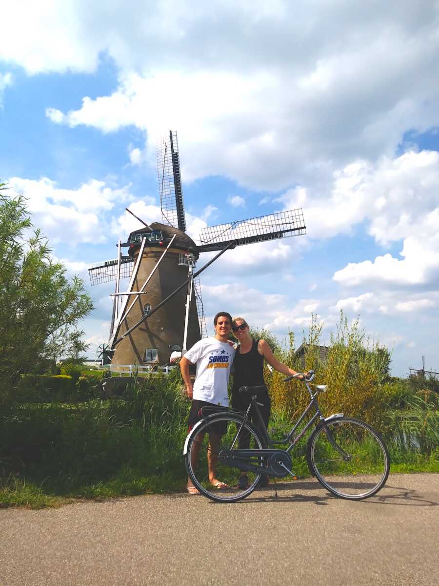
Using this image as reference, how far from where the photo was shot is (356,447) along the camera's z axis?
4.75 metres

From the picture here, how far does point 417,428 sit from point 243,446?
9.97ft

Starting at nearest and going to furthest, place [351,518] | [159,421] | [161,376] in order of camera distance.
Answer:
1. [351,518]
2. [159,421]
3. [161,376]

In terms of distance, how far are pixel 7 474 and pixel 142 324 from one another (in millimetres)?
20874

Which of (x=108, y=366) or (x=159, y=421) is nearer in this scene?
(x=159, y=421)

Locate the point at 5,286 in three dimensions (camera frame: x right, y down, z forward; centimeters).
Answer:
(-228, -7, 459)

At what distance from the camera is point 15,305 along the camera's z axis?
4.65 m

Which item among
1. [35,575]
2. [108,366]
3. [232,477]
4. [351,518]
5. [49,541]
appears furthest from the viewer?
[108,366]

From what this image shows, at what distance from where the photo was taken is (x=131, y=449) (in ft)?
15.2

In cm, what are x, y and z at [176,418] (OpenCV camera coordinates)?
(-58, 169, 584)

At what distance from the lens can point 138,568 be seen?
8.14 feet

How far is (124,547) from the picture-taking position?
2.76 metres

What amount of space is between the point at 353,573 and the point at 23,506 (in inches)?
101

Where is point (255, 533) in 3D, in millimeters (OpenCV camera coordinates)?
(254, 1686, 3021)

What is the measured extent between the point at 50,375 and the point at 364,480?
364 centimetres

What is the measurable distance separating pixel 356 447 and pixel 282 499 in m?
1.30

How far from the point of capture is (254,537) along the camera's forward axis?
2.95m

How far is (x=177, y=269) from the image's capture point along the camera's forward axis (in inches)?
1041

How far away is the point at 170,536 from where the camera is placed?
294 centimetres

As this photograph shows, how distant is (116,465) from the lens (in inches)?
174

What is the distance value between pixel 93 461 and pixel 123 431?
0.82 metres

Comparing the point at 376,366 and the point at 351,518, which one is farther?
the point at 376,366
